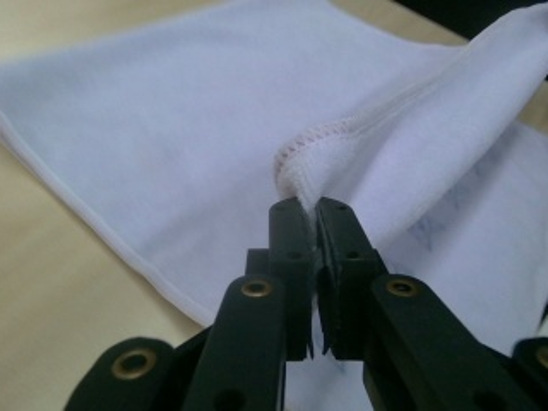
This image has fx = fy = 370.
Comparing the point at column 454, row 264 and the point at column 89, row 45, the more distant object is the point at column 89, row 45.
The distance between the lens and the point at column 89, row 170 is 23.0 cm.
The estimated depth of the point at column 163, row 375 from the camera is 5.4 cm.
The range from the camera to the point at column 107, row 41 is 31.3 cm.
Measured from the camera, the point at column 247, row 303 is 6.7 cm away.
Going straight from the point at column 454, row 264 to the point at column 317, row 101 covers 17.3 cm.
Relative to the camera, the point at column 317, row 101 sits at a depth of 32.5 cm.
